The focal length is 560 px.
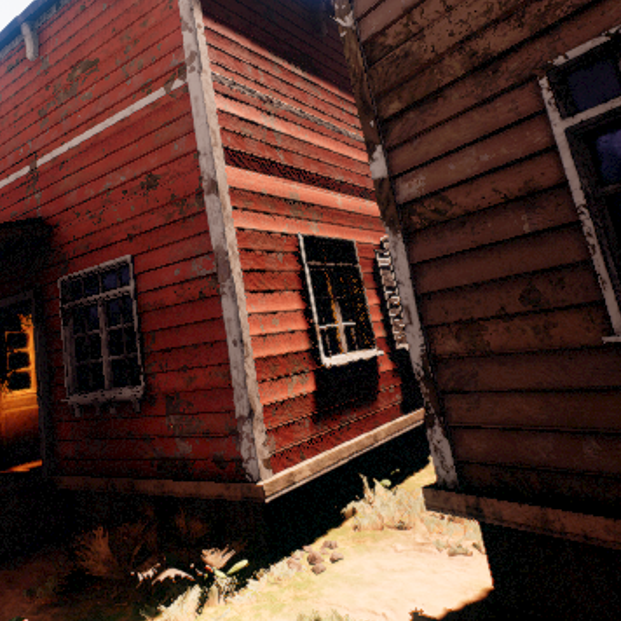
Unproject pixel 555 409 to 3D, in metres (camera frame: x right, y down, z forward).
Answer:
(1.30, 0.50, 3.47)

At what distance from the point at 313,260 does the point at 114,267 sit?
235cm

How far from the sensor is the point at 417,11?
12.3ft

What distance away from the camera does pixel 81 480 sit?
6.38m

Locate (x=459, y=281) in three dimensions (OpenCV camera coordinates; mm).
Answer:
(924, -215, 3805)

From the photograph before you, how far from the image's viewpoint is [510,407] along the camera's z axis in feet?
12.1

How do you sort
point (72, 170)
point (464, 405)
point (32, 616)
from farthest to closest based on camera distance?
point (72, 170)
point (32, 616)
point (464, 405)

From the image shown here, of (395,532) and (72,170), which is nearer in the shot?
(395,532)

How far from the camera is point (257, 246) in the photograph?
573 centimetres

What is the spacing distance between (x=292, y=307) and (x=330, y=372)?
2.90ft

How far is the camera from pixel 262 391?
5.44 meters

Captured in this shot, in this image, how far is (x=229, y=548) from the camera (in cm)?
507

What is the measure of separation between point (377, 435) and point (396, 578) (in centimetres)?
229

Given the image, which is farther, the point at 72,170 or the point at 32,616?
the point at 72,170

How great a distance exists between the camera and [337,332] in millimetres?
6983

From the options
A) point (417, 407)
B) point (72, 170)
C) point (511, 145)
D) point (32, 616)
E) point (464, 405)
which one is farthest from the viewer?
point (417, 407)

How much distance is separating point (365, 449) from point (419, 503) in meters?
0.72

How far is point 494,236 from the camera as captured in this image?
11.7ft

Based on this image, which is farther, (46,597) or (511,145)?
(46,597)

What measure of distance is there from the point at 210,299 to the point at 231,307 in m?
0.30

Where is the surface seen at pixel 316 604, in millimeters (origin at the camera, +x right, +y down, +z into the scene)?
(-8, 2055, 4483)

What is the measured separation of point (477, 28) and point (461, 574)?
3.85 m

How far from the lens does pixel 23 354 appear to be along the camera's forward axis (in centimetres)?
1144
